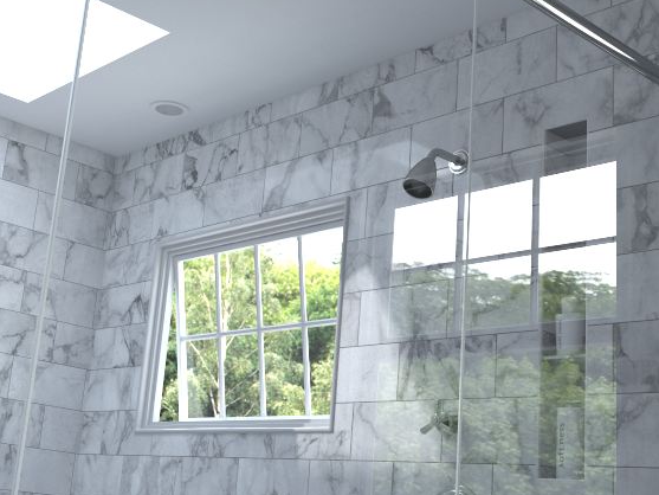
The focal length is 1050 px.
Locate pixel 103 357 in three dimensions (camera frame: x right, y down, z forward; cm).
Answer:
(-123, 60, 565)

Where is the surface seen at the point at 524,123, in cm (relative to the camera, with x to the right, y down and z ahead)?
(108, -69, 597)

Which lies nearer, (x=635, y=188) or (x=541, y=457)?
(x=541, y=457)

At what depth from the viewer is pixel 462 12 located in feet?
20.4

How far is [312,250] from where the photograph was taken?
5.65 metres

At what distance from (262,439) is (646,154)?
9.07 ft

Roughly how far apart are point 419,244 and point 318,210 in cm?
59

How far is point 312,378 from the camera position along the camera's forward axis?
5264 mm

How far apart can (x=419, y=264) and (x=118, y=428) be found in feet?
5.75

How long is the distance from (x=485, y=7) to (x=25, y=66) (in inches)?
108

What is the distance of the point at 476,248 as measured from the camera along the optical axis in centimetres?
550

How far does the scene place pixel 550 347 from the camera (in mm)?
5257

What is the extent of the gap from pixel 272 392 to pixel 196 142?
172 centimetres

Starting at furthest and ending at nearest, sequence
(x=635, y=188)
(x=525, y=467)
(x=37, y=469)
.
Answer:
(x=635, y=188) → (x=37, y=469) → (x=525, y=467)

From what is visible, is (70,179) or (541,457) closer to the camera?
(541,457)

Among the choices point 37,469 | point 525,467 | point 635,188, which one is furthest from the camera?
point 635,188

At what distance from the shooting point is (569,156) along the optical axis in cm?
602

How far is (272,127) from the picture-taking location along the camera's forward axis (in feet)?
20.0

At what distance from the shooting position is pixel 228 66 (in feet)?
19.7

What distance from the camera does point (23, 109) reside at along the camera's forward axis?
239 inches

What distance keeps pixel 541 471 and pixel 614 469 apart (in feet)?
1.22

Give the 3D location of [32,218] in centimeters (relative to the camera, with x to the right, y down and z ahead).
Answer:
(-171, -17, 591)
